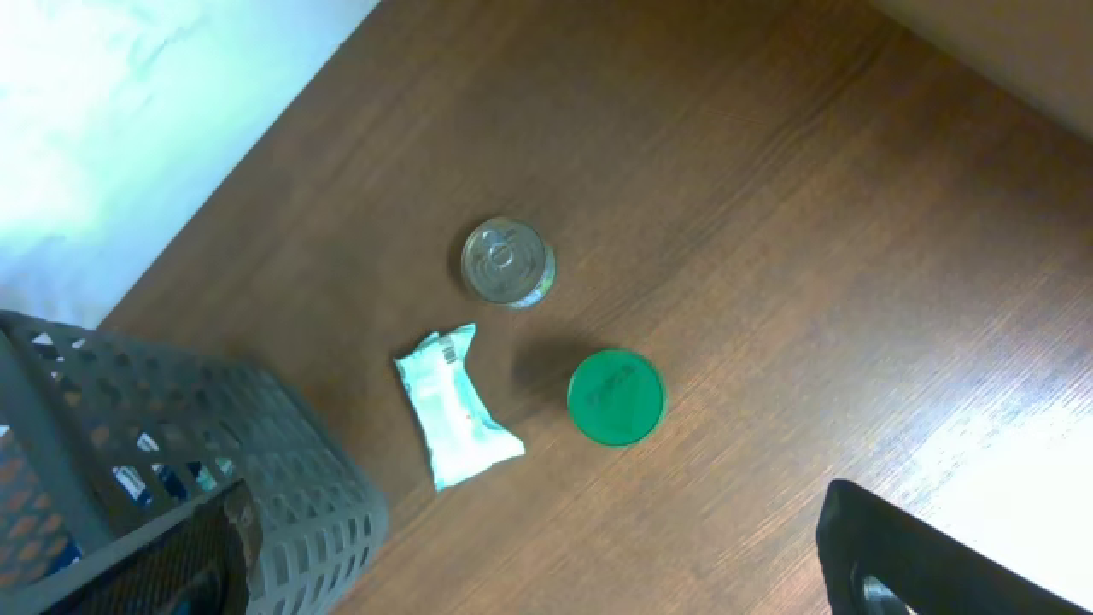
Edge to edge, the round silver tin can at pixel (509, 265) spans 3 in.
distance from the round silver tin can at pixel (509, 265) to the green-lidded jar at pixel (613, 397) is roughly 6 in
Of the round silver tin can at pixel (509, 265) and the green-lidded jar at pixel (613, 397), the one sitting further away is the round silver tin can.
